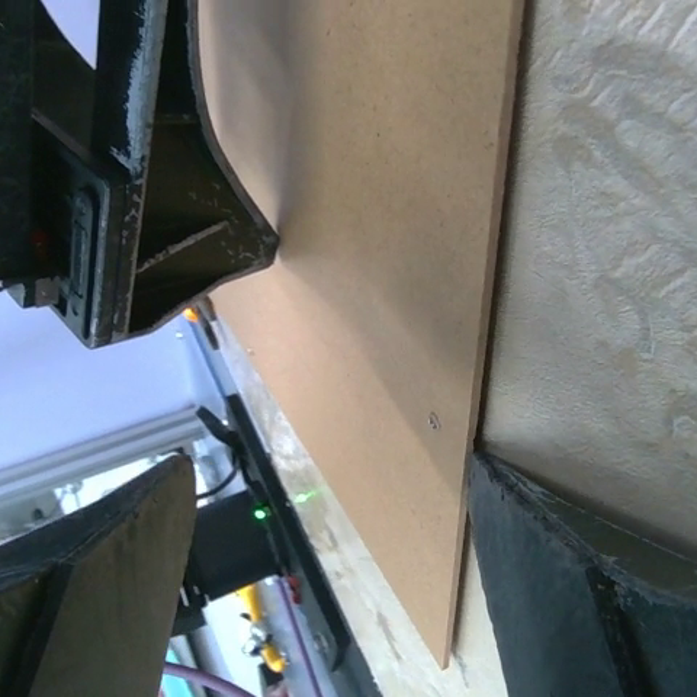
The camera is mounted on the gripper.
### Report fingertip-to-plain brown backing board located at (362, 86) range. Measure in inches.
3.4 inches

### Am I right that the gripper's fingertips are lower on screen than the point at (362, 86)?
yes

